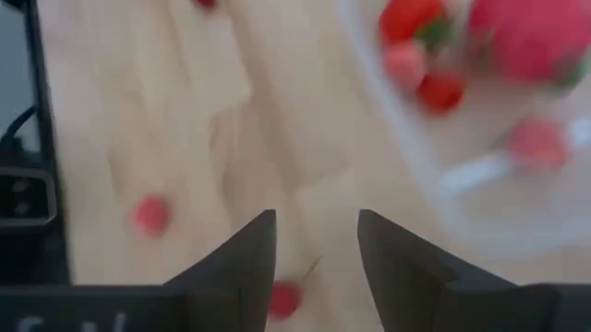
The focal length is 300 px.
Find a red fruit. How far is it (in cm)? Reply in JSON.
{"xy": [407, 14], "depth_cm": 16.3}
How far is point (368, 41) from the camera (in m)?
0.204
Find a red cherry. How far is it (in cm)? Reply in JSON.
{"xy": [150, 212], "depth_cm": 22.1}
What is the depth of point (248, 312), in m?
0.064
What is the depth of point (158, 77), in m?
0.255
